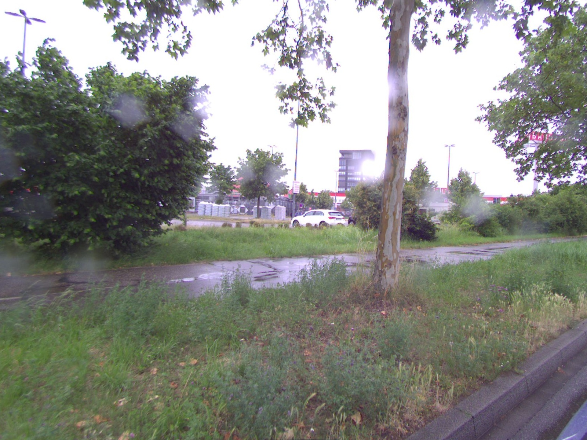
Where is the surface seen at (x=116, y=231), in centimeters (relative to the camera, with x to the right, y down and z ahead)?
(-400, 26, 843)

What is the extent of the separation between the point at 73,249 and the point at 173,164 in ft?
12.4

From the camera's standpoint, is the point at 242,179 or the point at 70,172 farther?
the point at 242,179

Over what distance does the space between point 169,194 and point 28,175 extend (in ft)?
9.48

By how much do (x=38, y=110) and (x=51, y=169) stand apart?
1201 millimetres

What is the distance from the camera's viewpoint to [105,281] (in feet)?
23.1

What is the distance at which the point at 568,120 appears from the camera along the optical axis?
12.4 metres

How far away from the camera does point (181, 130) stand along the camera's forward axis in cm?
967

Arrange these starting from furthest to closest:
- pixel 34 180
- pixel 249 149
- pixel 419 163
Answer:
pixel 249 149 > pixel 419 163 > pixel 34 180

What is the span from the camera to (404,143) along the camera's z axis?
487cm

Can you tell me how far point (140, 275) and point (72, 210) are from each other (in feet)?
7.07

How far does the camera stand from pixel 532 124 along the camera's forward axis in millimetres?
16033

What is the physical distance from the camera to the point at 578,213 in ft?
96.7

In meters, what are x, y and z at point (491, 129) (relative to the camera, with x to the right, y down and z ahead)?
(8.15, -3.58, 14.55)

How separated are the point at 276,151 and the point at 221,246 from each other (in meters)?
26.1

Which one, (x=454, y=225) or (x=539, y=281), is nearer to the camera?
(x=539, y=281)

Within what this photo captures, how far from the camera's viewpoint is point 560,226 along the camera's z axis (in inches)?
1206

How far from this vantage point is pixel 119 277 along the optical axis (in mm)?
7377

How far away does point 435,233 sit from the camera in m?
18.5

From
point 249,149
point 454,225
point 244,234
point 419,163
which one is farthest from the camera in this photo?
point 249,149

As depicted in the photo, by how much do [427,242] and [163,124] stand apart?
12833mm

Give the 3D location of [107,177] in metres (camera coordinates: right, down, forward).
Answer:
(-4.46, -0.99, 8.96)
